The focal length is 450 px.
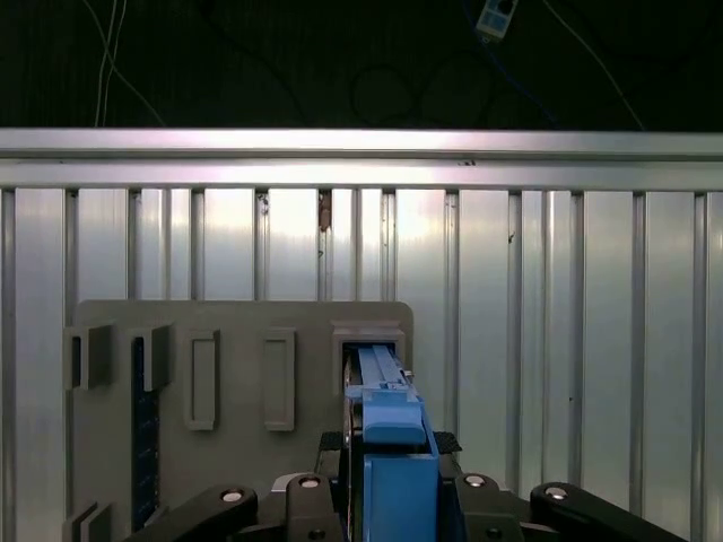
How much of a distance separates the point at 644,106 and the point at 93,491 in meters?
1.346

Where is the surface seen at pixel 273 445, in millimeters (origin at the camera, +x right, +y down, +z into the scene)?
(-52, 103, 272)

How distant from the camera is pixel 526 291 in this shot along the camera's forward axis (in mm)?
284

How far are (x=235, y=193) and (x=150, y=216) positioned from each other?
0.181 feet

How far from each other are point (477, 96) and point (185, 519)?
3.871 feet

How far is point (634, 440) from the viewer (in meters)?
0.286

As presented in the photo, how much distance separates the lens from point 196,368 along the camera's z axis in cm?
26.5

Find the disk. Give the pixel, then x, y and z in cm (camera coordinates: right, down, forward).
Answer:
[389, 424], at (0.9, 4.2, 12.8)

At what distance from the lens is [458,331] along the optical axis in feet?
0.934

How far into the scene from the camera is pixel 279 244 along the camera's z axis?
0.923ft

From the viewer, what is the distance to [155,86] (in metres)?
1.112

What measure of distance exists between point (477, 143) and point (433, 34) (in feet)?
3.206

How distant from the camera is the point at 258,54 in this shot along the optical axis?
43.66 inches

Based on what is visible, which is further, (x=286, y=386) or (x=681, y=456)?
(x=681, y=456)

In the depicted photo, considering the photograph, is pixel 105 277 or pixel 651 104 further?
pixel 651 104

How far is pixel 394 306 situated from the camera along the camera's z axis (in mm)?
275

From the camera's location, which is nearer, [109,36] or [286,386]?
[286,386]

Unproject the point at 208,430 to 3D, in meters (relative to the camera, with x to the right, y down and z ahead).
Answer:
(-0.092, 0.094, 0.272)
